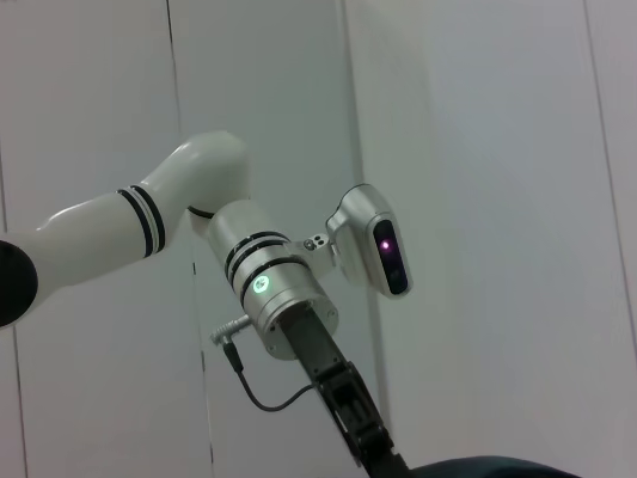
pixel 296,477 z distance from camera: 1.39 m
pixel 607,100 z distance from camera: 0.71 m
pixel 34,175 z distance from camera: 1.37 m
pixel 310,24 z distance from camera: 1.46 m
pixel 44,326 z distance from camera: 1.36 m
